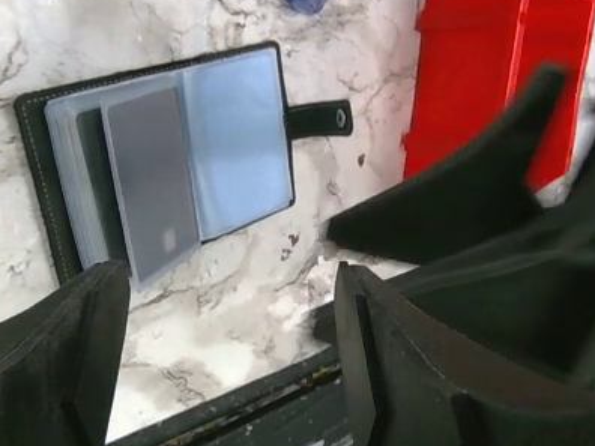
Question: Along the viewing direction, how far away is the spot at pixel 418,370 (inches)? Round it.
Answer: Looks like 3 in.

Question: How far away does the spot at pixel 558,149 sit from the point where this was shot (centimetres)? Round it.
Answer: Close to 48 cm.

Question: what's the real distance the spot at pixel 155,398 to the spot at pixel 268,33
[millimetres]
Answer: Roughly 223 mm.

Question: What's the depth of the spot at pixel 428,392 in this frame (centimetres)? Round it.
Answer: The camera is 8 cm from the spot at pixel 428,392.

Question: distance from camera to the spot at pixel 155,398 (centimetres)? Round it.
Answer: 34 cm.

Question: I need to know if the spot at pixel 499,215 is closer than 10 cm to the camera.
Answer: nope

